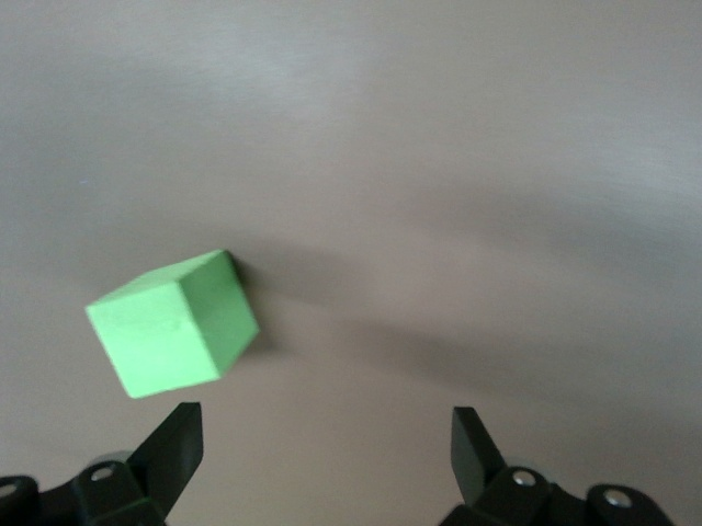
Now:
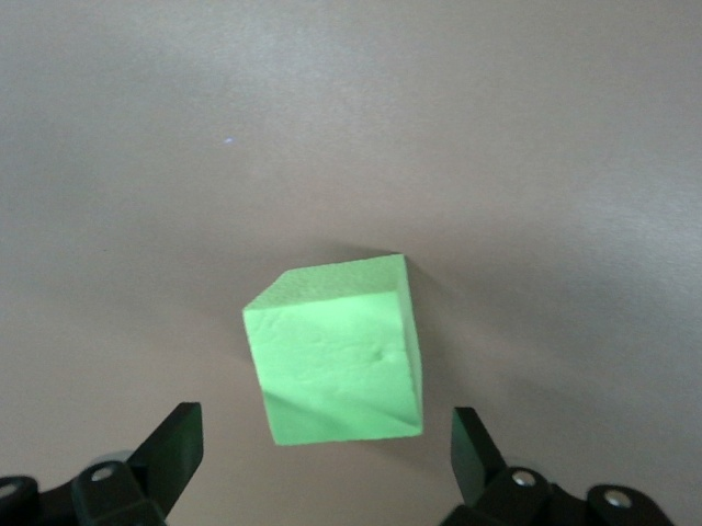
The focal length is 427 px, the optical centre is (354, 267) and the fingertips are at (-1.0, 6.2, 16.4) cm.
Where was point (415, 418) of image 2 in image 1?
[210, 366]
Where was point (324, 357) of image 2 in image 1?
[143, 332]
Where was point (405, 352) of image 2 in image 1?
[192, 321]
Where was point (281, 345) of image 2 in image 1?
[116, 328]
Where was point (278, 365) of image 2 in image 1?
[117, 342]
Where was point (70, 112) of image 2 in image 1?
out of view
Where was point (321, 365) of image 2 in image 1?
[143, 338]
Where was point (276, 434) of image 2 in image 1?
[130, 389]
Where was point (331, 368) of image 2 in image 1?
[149, 339]
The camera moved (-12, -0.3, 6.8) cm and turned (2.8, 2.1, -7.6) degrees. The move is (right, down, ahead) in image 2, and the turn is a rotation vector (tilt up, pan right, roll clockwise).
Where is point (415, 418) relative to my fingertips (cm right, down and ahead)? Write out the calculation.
Same point in image 1: (210, 366)
Lens distortion: small
With the camera's turn undone = (210, 366) rotated by (-2.8, -2.1, 7.6) degrees = (177, 368)
Disparity in x = 177 - 415 = -238 px
Pixels from centre = 177 - 354 = -177 px
Depth = (focal length * move right - pixels from centre * move ahead) / disparity = (427 * (-12) - (-177) * 6.8) / (-238) = (-5124 - (-1203.6)) / (-238) = -3920.4 / (-238) = 16.5 cm
Right of the camera = (x - centre x) * depth / focal length = (415 - 354) * 16.5 / 427 = 2.4 cm
Down from the camera = (y - centre y) * depth / focal length = (418 - 267) * 16.5 / 427 = 5.8 cm
Offset = (right, down, depth) - fingertips = (2.4, 5.8, 16.5) - (-1.0, 6.2, 16.4) = (3.4, -0.4, 0.1) cm
Is that point where the fingertips would close? maybe
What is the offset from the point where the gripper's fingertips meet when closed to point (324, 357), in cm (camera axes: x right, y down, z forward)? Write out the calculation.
Same point in image 1: (143, 332)
Lens distortion: small
With the camera's turn undone = (143, 332) rotated by (-2.8, -2.1, 7.6) degrees = (113, 325)
Disparity in x = 113 - 324 = -211 px
Pixels from centre = 113 - 354 = -241 px
Depth = (focal length * move right - pixels from centre * move ahead) / disparity = (427 * (-12) - (-241) * 6.8) / (-211) = (-5124 - (-1638.8)) / (-211) = -3485.2 / (-211) = 16.5 cm
Right of the camera = (x - centre x) * depth / focal length = (324 - 354) * 16.5 / 427 = -1.2 cm
Down from the camera = (y - centre y) * depth / focal length = (357 - 267) * 16.5 / 427 = 3.5 cm
Offset = (right, down, depth) - fingertips = (-1.2, 3.5, 16.5) - (-1.0, 6.2, 16.4) = (-0.2, -2.7, 0.1) cm
Is that point where the fingertips would close? no
